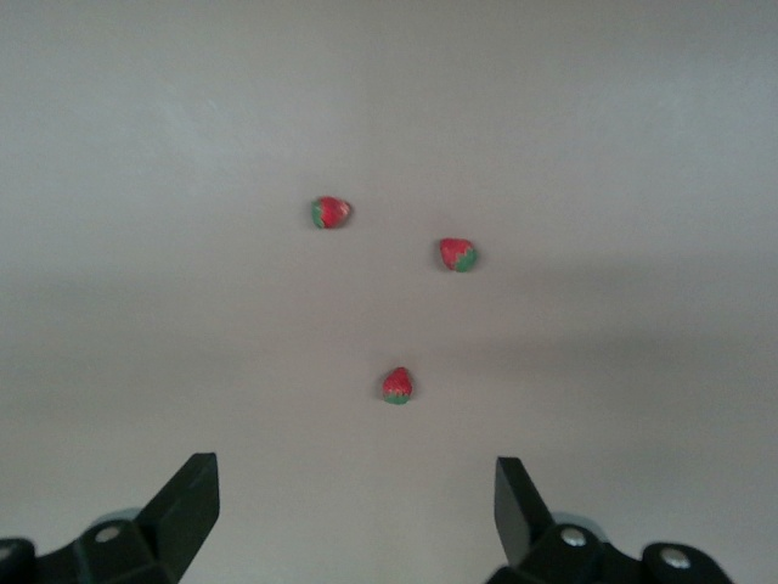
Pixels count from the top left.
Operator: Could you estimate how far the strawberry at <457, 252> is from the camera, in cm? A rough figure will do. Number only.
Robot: 45
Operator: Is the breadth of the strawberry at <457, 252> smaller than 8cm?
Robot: Yes
